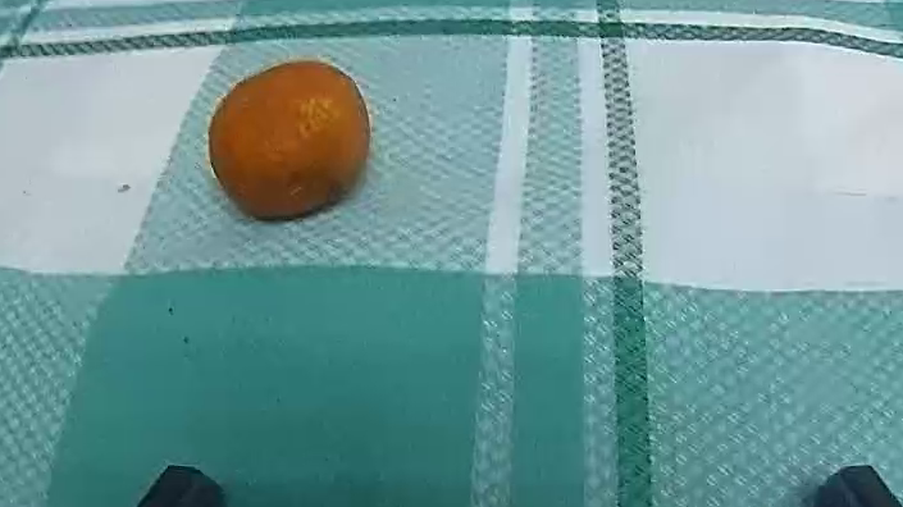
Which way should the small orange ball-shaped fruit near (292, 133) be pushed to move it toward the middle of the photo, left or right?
right

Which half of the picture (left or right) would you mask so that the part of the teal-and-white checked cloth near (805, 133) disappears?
right

